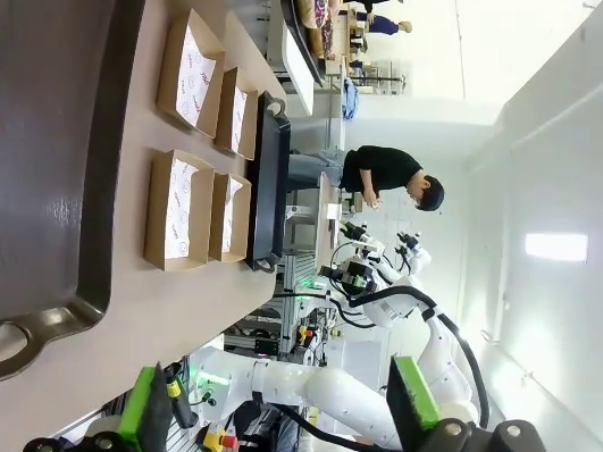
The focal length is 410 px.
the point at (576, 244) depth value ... 8 feet.
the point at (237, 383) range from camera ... 3 feet.
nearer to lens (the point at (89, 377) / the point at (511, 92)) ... The point at (89, 377).
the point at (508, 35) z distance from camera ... 13 feet.
